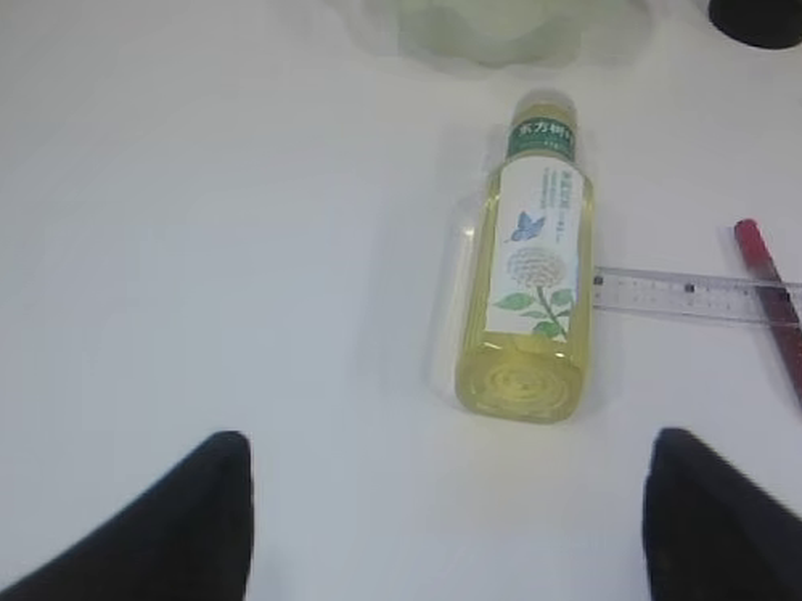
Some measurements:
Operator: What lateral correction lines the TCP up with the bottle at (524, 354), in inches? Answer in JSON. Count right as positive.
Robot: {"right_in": 1.4}
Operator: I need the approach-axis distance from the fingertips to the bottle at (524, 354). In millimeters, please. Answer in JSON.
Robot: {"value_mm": 216}
